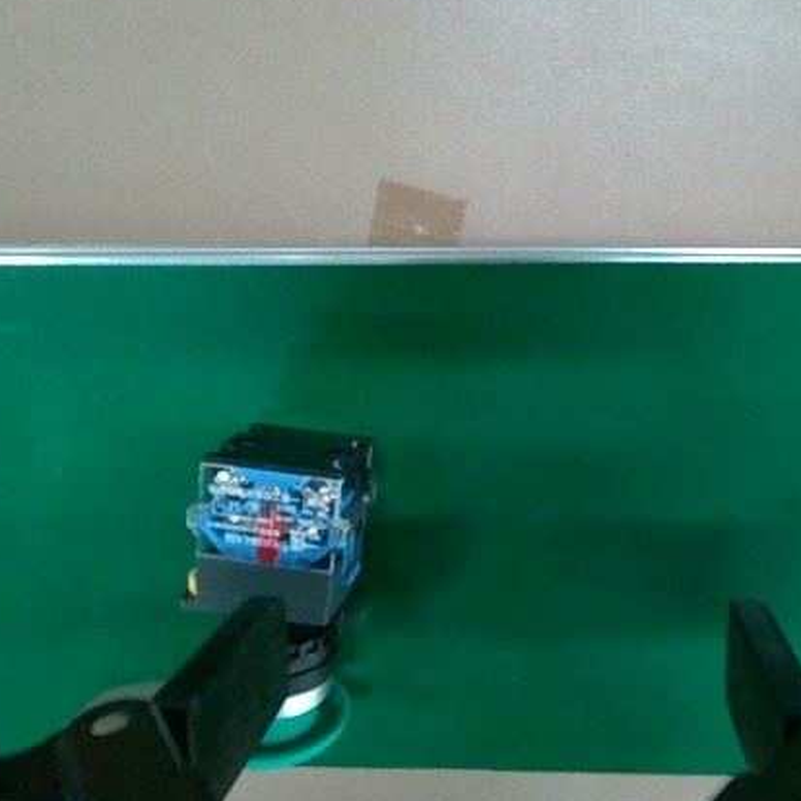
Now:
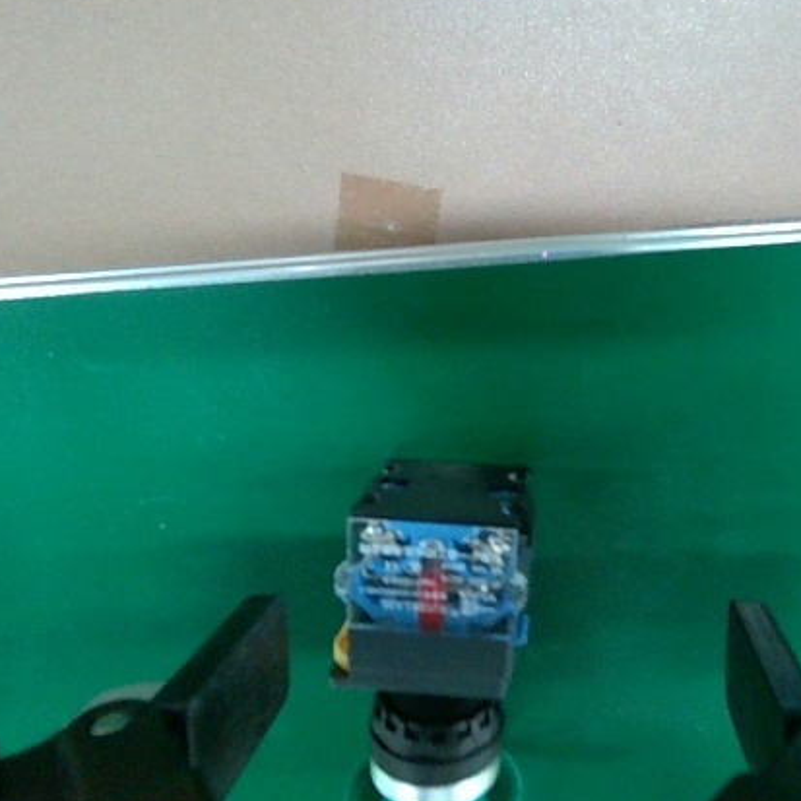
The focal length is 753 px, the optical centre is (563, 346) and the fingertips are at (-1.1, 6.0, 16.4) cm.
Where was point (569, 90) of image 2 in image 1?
[585, 122]
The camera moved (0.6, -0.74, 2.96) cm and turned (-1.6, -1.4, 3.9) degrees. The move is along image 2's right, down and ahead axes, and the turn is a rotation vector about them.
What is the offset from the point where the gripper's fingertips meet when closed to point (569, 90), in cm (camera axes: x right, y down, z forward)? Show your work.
Same point in image 1: (585, 122)
Lens distortion: small
Without the rotation = (585, 122) rotated by (1.6, 1.4, -3.9) degrees = (588, 97)
Parallax in x = 588 - 569 = 19 px
Pixels from centre = 588 - 563 = 25 px
Depth = (focal length * move right - pixels from centre * move ahead) / parallax = (753 * 0.6 - 25 * 2.96) / 19 = (451.8 - 74) / 19 = 377.8 / 19 = 19.9 cm
Right of the camera = (x - centre x) * depth / focal length = (569 - 563) * 19.9 / 753 = 0.2 cm
Down from the camera = (y - centre y) * depth / focal length = (90 - 346) * 19.9 / 753 = -6.8 cm
Offset = (right, down, depth) - fingertips = (0.2, -6.8, 19.9) - (-1.1, 6.0, 16.4) = (1.3, -12.8, 3.5) cm
Is that point where the fingertips would close? no
